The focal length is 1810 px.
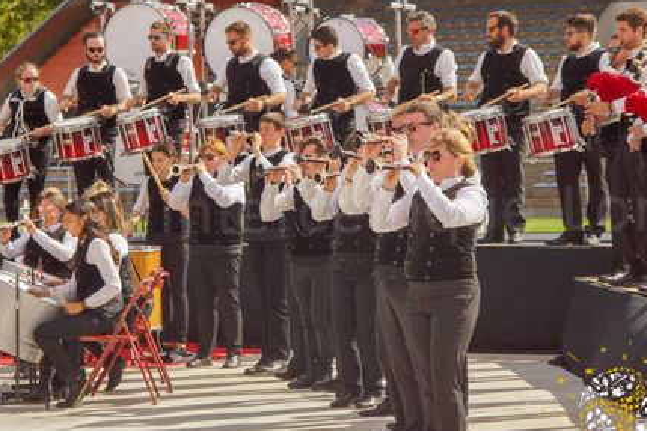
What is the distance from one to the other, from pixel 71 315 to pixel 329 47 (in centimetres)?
416

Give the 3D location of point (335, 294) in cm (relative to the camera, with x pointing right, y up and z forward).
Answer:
(8, -54, 1239)

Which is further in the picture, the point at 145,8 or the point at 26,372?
the point at 145,8

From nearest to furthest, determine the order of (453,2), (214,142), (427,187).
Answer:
(427,187), (214,142), (453,2)

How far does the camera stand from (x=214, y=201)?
1479 cm

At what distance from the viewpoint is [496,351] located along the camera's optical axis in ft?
52.9

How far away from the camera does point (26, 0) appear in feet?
153

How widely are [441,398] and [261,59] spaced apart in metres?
7.79

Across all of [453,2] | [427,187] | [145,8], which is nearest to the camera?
[427,187]

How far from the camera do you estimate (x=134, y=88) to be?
69.7 ft

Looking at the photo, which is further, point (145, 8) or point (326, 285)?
point (145, 8)

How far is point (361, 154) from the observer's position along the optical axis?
35.6 ft

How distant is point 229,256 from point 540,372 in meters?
2.72

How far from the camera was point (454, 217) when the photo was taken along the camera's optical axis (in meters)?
9.06

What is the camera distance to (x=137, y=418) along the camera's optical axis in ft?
40.7

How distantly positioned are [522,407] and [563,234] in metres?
3.45

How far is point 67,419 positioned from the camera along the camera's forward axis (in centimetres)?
1240

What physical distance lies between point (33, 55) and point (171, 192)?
20552mm

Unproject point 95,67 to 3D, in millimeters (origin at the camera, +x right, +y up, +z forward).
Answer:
(-2166, 1413, 17184)

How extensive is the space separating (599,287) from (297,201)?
7.86 ft

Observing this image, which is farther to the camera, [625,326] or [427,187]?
[625,326]

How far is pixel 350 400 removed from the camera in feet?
41.4

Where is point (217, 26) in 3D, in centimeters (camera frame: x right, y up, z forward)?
(-116, 208, 1990)
